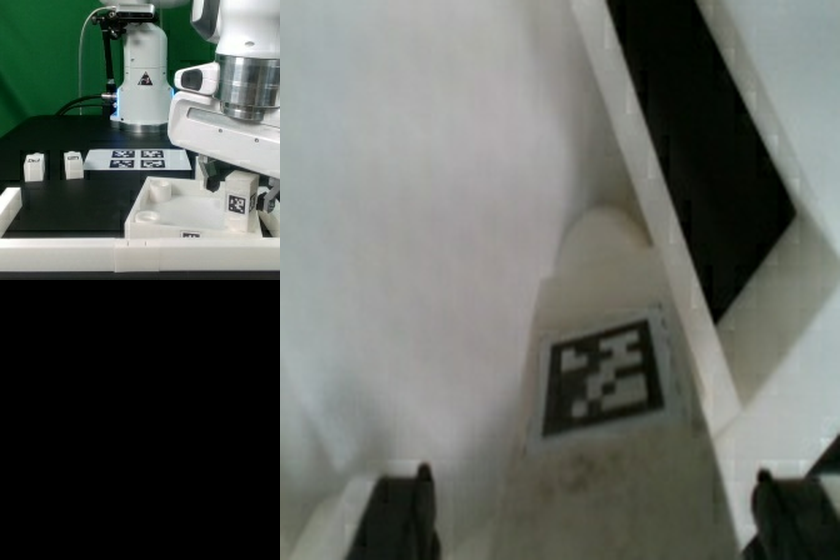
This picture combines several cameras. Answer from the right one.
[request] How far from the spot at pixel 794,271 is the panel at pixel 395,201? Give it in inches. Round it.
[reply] 5
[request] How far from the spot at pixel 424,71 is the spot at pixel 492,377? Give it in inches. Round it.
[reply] 2
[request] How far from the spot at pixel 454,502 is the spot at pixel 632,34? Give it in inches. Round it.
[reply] 4
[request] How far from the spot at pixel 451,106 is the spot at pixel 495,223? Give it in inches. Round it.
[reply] 1
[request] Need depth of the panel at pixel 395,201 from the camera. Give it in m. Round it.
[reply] 0.13
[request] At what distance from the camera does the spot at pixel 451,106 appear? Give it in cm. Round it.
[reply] 13
